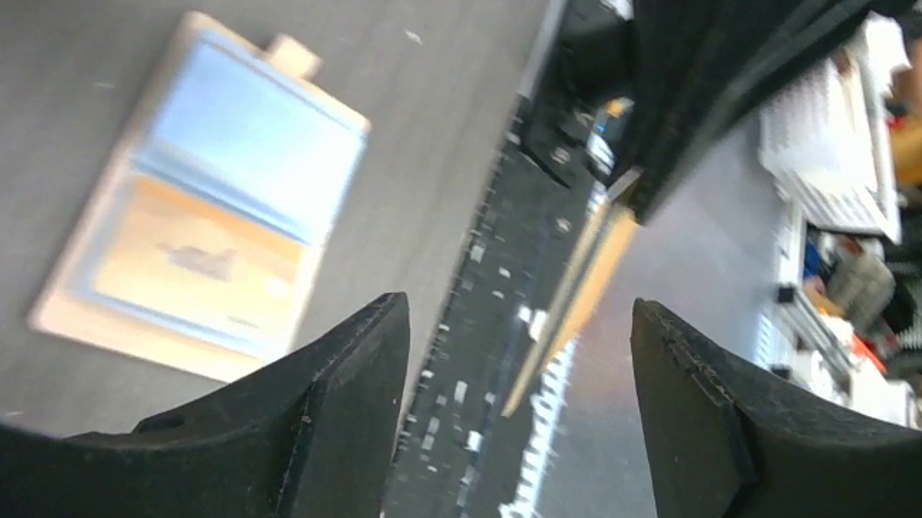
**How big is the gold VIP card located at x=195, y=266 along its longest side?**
3.4 inches or so.

